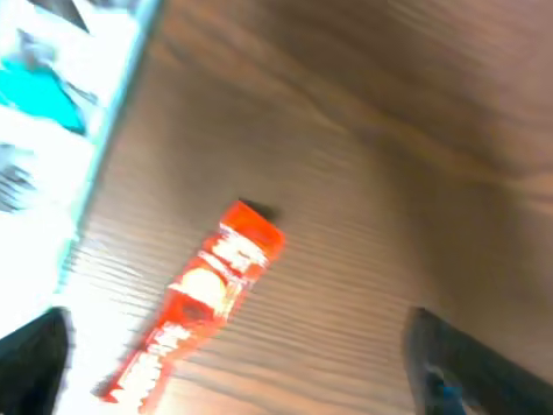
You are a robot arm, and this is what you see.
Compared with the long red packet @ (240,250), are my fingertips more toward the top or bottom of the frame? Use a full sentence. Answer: The fingertips are nearer the bottom of the frame than the long red packet @ (240,250).
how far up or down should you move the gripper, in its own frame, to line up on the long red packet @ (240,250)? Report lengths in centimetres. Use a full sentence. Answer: For the arm to point straight at the long red packet @ (240,250), its up/down shift in the gripper frame is 4.7 centimetres down.
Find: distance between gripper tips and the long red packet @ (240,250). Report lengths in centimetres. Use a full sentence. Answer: The distance separating the long red packet @ (240,250) from the fingertips is 12.9 centimetres.
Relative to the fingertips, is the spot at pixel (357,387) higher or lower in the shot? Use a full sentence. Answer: The spot at pixel (357,387) is lower in the shot.
